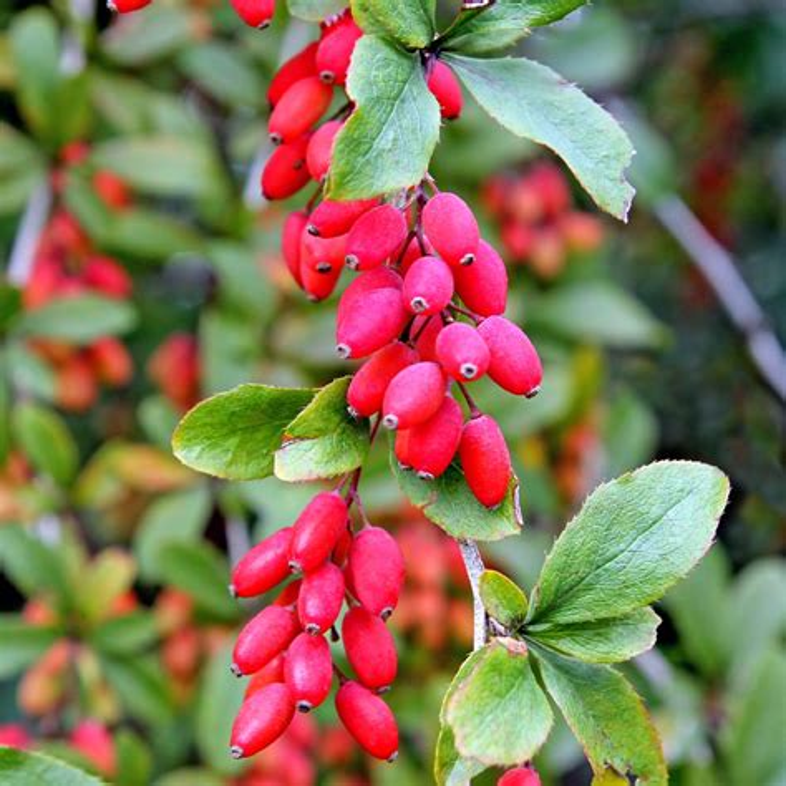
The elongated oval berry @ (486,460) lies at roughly two hundred seven millimetres from the camera.
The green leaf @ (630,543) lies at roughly two hundred seventeen millimetres from the camera.
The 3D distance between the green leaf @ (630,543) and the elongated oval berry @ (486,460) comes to twenty-one millimetres.
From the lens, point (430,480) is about two hundred fourteen millimetres away.
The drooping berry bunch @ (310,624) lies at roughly two hundred seven millimetres from the camera.
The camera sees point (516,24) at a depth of two hundred twenty millimetres.
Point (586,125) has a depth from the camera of two hundred twenty millimetres.
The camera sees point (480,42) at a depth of two hundred twenty-five millimetres.
